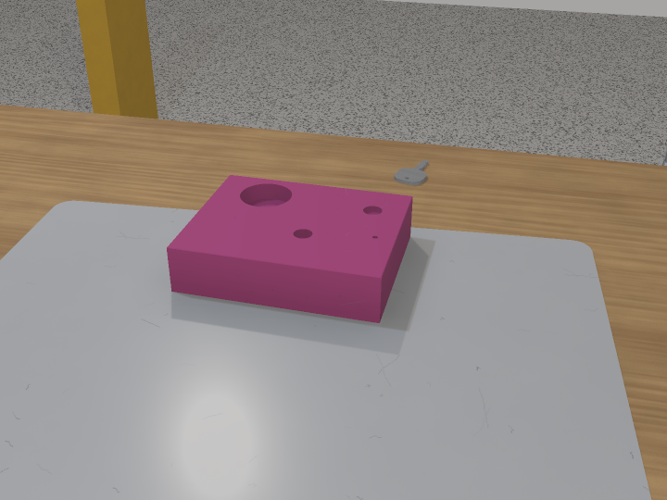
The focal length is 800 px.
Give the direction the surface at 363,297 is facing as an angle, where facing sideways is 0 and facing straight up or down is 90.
0 deg.
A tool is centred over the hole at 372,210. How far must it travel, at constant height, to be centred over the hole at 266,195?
9 centimeters.
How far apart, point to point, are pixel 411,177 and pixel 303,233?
19 centimeters.
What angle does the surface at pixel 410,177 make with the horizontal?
2 deg.
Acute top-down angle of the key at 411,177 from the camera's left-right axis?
61 deg.
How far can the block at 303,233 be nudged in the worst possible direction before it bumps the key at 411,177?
10 centimeters.
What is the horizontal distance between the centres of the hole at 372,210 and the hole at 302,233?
6 centimeters.
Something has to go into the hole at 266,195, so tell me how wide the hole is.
4 centimeters.
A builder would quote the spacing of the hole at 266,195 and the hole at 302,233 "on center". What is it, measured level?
7 centimeters.
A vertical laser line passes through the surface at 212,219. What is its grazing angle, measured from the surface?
90 deg.
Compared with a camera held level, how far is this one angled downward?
30 deg.
